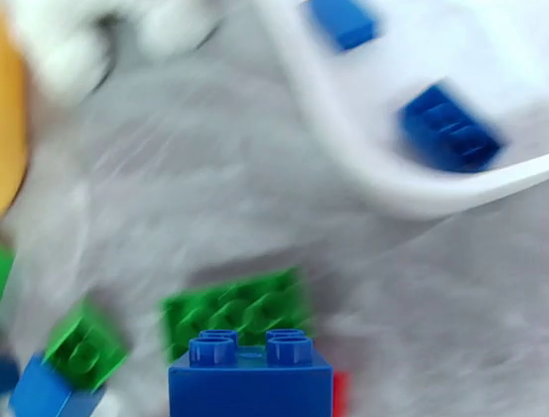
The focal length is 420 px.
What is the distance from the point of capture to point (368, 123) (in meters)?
0.213

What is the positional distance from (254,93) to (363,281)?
0.121 meters

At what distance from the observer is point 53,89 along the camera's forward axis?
24.7 centimetres

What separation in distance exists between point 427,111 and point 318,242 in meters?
0.081

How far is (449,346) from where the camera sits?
171 millimetres

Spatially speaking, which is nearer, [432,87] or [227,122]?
[432,87]

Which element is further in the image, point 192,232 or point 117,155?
point 117,155

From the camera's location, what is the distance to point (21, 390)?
0.552 ft

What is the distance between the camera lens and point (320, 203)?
0.673ft

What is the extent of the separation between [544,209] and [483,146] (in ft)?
0.172

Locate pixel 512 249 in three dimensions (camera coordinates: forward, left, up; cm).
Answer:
(17.9, -11.7, -1.8)

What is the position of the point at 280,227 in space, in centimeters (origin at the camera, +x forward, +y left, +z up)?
(20.5, -0.3, -0.9)

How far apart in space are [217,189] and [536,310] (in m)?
0.174

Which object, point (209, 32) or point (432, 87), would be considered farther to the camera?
point (209, 32)

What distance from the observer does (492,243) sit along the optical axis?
182 mm

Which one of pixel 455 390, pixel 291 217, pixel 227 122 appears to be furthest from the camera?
pixel 227 122

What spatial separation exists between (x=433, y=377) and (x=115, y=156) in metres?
0.212

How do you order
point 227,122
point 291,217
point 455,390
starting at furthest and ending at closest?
point 227,122
point 291,217
point 455,390

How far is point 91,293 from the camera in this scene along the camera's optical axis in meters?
0.212

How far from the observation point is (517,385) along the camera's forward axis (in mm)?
157

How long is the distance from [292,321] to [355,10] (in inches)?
6.83

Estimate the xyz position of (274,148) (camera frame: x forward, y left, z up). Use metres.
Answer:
(0.220, 0.000, 0.032)

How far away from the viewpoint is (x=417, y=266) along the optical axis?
18.6 centimetres
